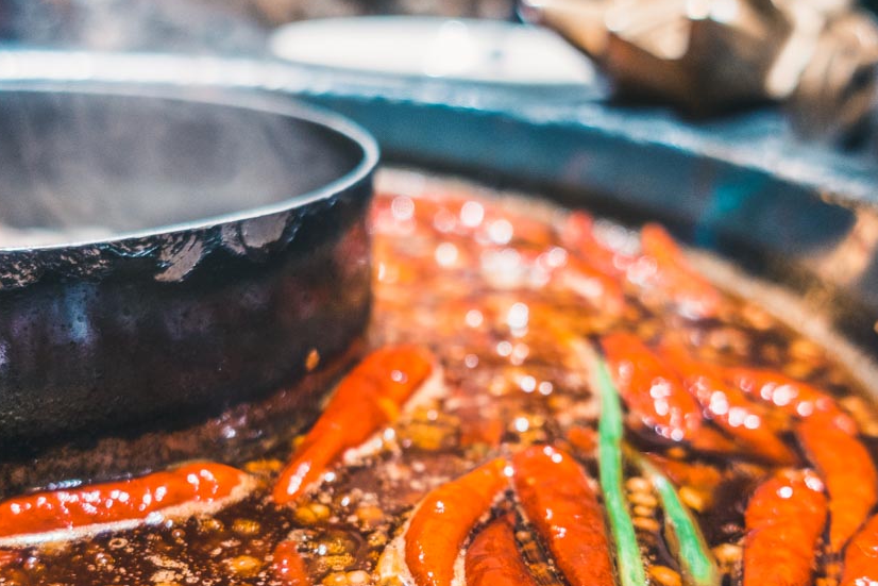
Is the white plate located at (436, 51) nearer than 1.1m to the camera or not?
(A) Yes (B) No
A
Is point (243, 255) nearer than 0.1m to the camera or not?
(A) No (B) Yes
A
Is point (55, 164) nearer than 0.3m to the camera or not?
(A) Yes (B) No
B
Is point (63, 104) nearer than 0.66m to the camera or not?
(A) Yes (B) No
A
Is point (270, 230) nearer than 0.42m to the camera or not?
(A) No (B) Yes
B
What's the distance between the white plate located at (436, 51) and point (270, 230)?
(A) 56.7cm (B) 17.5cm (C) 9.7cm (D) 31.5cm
D
